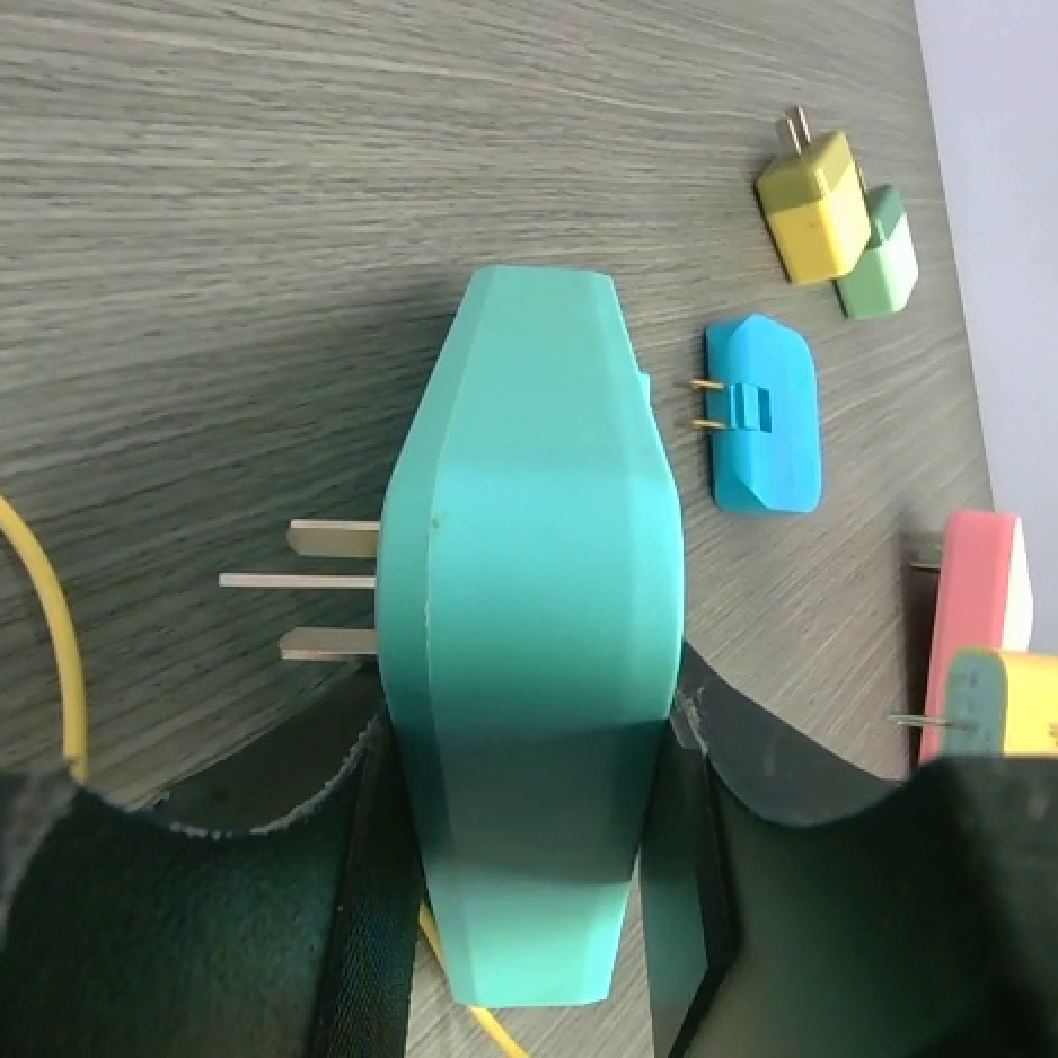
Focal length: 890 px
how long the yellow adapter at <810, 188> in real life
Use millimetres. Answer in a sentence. Lengthwise, the yellow adapter at <810, 188> comes in at around 62 mm.
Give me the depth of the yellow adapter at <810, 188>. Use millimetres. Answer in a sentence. Looking through the camera, the yellow adapter at <810, 188> is about 317 mm away.
